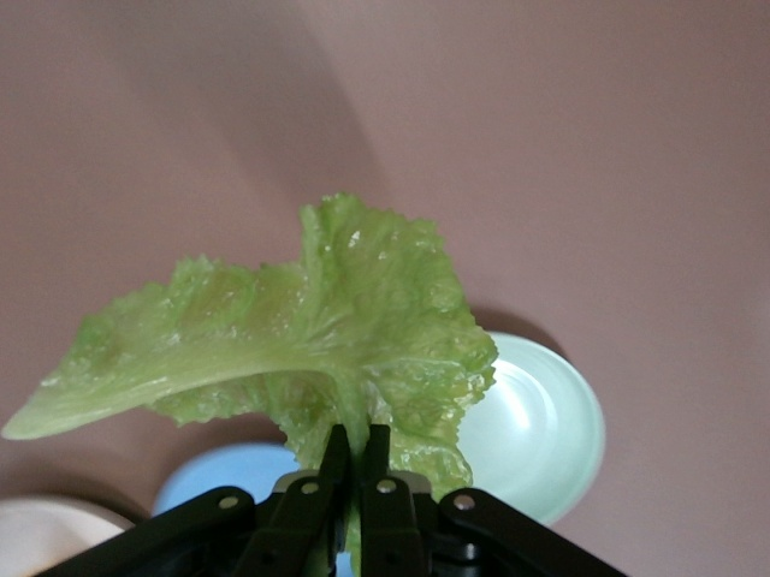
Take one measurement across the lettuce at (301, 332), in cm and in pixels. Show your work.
Real span ≈ 12.9 cm
Edges: (106, 306), (495, 358)
Span in the image = √((495 - 106)² + (358 - 306)²) = 392 px
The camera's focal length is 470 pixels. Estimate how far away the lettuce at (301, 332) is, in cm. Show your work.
Depth = focal length × real span / span in the image = 470 × 12.9 / 392 = 15.5 cm
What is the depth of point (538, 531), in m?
0.10
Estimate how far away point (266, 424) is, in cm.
39.6
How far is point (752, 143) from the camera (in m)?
0.33
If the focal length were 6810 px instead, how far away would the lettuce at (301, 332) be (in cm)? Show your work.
Depth = focal length × real span / span in the image = 6810 × 12.9 / 392 = 224.1 cm
